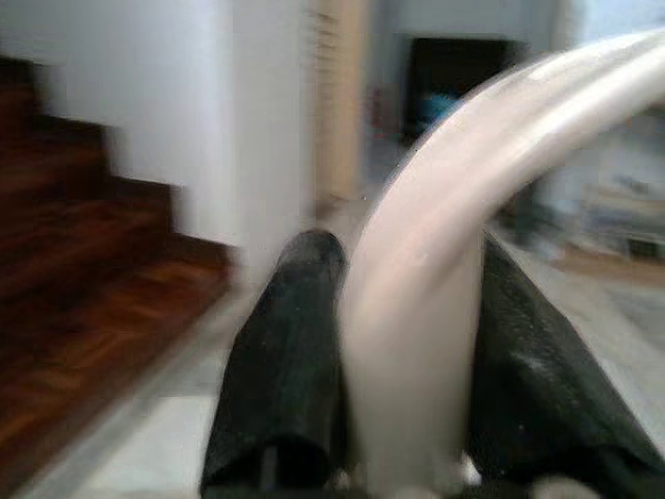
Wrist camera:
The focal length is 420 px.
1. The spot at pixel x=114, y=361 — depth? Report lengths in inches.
about 33.4 inches
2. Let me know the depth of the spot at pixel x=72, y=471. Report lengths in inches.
about 31.8 inches
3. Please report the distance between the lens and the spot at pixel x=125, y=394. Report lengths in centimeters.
about 86.9 centimeters
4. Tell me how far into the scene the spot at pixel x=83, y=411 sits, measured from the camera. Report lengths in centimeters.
about 80.2 centimeters
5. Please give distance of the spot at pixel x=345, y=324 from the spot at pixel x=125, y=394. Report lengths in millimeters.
about 963 millimeters
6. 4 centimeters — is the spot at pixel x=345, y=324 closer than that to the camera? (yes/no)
no
